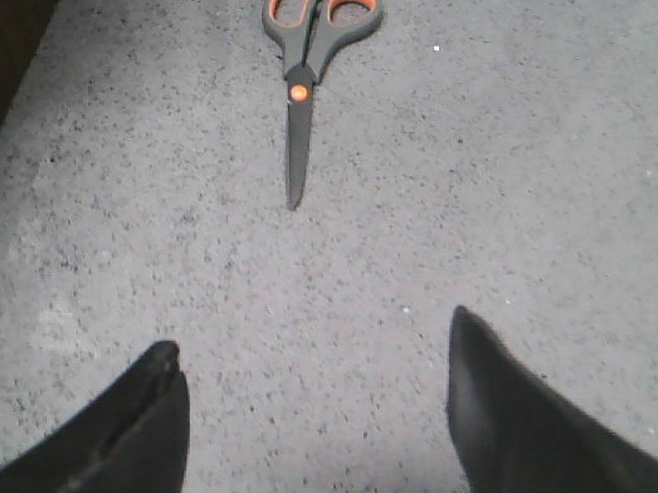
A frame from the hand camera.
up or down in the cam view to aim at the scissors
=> up
